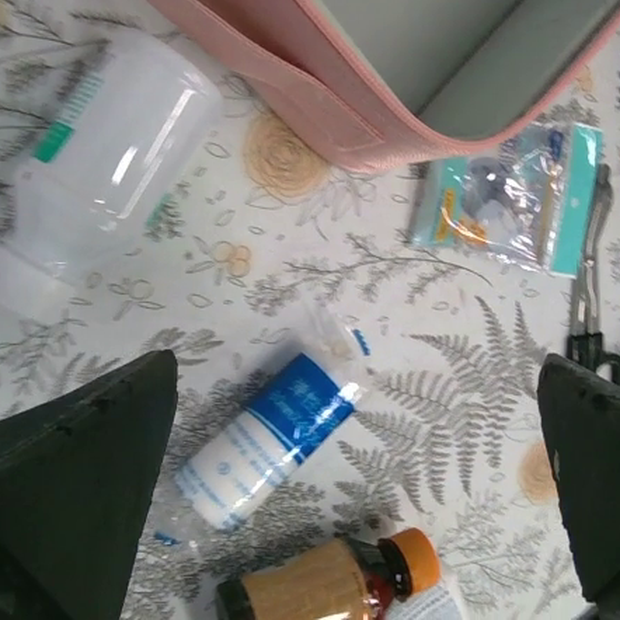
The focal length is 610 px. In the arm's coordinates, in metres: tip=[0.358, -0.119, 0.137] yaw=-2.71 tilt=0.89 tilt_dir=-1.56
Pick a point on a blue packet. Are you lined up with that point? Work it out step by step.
Blue packet: at (508, 198)
Where the gripper would land if lowered vertically: (226, 311)
Offset right in the image: about 0.135 m
Offset up in the image: about 0.051 m
Image right, in the arm's axes = (cos(yaw), sin(yaw)) = (cos(-2.71), sin(-2.71)) = (-0.908, -0.418)
Image up, in the arm's axes = (-sin(yaw), cos(yaw)) = (0.418, -0.908)
Move = offset right * image right + offset up * image up = 0.135 * (-0.908, -0.418) + 0.051 * (0.418, -0.908) = (-0.101, -0.103) m
Target = tip + move = (0.358, -0.119) + (-0.101, -0.103) = (0.257, -0.222) m
Distance to move = sqrt((-0.101)^2 + (-0.103)^2) = 0.144 m
Lined up (within 0.02 m)? 0.144 >= 0.02, so no
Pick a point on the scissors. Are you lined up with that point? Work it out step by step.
Scissors: at (595, 354)
Where the gripper would land if lowered vertically: (226, 311)
Offset right in the image: about 0.220 m
Offset up in the image: about -0.038 m
Image right, in the arm's axes = (cos(yaw), sin(yaw)) = (cos(-2.71), sin(-2.71)) = (-0.908, -0.418)
Image up, in the arm's axes = (-sin(yaw), cos(yaw)) = (0.418, -0.908)
Move = offset right * image right + offset up * image up = 0.220 * (-0.908, -0.418) + (-0.038) * (0.418, -0.908) = (-0.216, -0.057) m
Target = tip + move = (0.358, -0.119) + (-0.216, -0.057) = (0.142, -0.176) m
Distance to move = sqrt((-0.216)^2 + (-0.057)^2) = 0.223 m
Lined up (within 0.02 m)? 0.223 >= 0.02, so no
